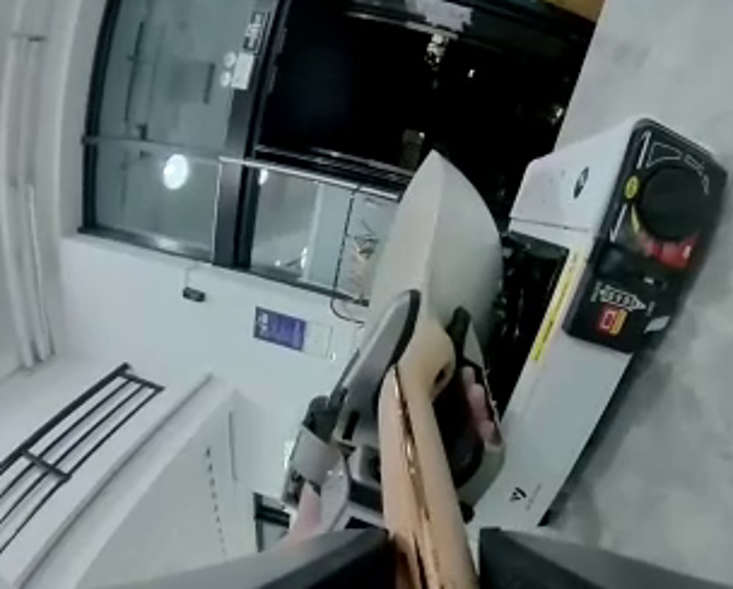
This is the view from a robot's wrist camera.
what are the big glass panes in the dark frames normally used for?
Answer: letting in light and seeing out
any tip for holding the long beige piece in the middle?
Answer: grip it firmly and keep it steady
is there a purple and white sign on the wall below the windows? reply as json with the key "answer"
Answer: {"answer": "yes"}
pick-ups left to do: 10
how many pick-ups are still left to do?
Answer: there are 10 pick-ups left to do.
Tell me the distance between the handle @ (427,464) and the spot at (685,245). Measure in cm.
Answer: 20.1
